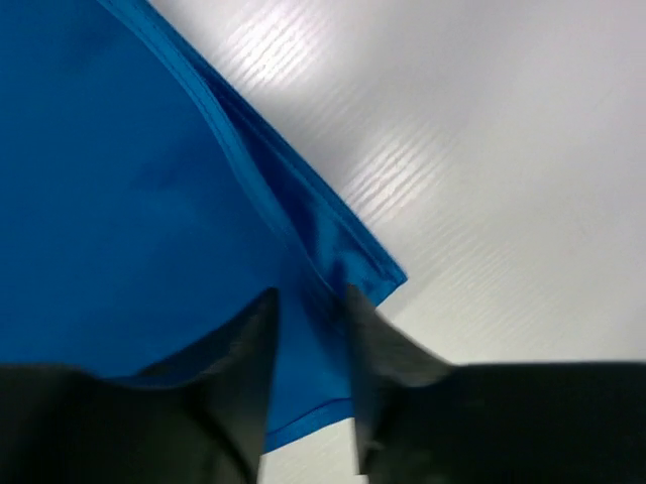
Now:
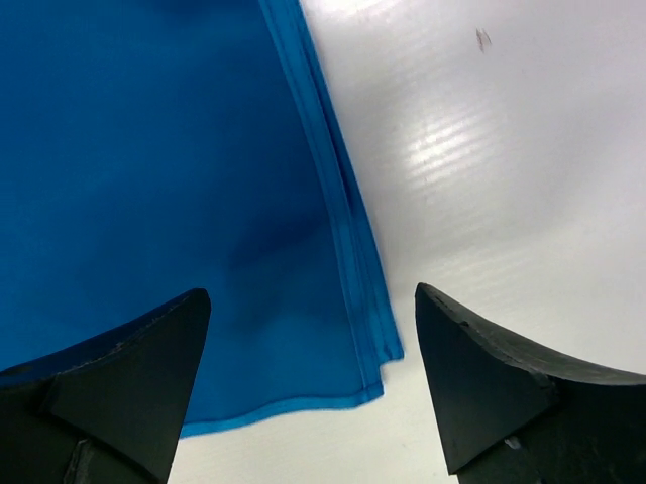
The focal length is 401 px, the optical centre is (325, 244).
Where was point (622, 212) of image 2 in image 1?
[416, 260]
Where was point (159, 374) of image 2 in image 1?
on the gripper
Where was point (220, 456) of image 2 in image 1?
out of view
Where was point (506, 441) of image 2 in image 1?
on the gripper
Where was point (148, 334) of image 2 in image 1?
on the gripper
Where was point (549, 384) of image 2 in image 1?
on the gripper
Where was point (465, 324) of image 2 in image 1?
on the gripper
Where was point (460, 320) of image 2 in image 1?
on the gripper
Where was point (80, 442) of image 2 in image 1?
on the gripper
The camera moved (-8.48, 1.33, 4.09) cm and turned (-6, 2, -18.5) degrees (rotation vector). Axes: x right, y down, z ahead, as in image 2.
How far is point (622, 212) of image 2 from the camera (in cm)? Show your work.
Match in image 1: (416, 260)
Lens distortion: small
Corrected for the turn = (416, 260) rotated by (6, -2, 18.5) degrees = (398, 244)
Disparity in x = 398 - 622 = -224 px
Pixels from centre = 398 - 325 = 73 px
Depth = (focal length * move right - pixels from centre * move ahead) / disparity = (401 * (-8.48) - 73 * 4.09) / (-224) = (-3400.48 - 298.57) / (-224) = -3699.05 / (-224) = 16.5 cm
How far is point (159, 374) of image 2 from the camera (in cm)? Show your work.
Match in image 1: it moves with the camera, so can't triangulate
Estimated depth ≈ 10.4 cm
